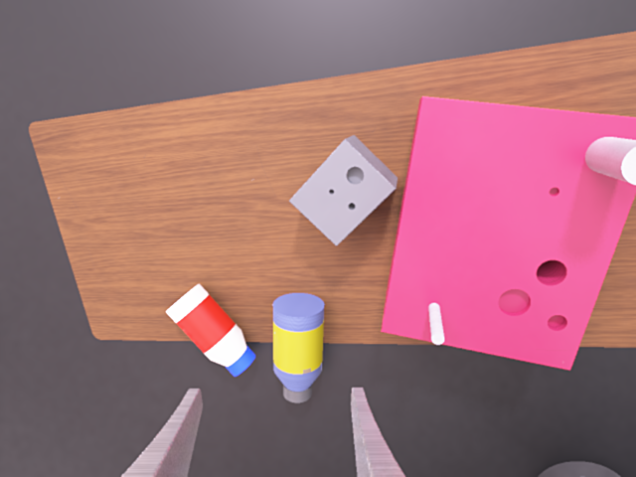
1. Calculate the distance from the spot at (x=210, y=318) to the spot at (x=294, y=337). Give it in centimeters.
9
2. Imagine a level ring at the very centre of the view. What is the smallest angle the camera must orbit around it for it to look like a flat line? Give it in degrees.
68
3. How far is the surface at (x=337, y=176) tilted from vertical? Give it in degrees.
90
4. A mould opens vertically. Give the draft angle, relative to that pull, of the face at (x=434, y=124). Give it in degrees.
90
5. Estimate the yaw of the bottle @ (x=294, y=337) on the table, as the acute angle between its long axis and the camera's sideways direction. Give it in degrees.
88
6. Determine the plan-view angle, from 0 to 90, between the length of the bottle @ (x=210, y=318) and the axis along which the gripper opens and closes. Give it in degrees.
48
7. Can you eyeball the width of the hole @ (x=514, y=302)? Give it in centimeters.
2
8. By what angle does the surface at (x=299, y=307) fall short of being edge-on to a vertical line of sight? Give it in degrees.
0
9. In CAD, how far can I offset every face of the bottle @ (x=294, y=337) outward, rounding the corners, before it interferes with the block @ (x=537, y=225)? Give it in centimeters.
6
